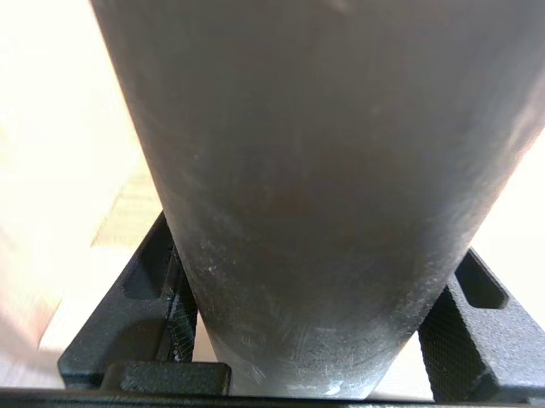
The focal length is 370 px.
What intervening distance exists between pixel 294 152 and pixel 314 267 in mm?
21

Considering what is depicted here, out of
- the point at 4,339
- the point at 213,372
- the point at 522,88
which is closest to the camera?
the point at 522,88

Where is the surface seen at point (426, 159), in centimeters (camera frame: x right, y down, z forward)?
(1.8, -0.5, 4.3)

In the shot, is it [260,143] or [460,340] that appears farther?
[460,340]

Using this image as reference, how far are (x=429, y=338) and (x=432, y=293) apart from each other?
0.087ft

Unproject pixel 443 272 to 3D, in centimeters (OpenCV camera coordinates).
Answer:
(3.0, 1.2, 6.5)

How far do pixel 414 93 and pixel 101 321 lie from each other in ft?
0.23

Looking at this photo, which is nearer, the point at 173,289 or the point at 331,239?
the point at 331,239

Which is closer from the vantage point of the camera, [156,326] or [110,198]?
[156,326]

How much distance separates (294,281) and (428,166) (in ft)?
0.09

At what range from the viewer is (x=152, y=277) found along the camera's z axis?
8.7 cm

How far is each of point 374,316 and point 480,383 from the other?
0.02m

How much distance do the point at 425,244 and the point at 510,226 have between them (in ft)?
0.62

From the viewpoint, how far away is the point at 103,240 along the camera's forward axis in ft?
0.60

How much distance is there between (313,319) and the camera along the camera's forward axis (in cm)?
6.7

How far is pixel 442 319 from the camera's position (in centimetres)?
8.4

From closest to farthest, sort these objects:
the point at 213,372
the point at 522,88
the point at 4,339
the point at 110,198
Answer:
the point at 522,88 → the point at 213,372 → the point at 4,339 → the point at 110,198

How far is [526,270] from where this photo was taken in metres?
0.18

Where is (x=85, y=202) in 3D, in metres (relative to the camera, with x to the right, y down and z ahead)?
(-0.089, -0.001, 0.175)

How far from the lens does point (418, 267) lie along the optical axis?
0.195ft

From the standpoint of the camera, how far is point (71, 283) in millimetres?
167

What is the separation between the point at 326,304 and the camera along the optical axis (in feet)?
0.21

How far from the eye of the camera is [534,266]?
18.5cm
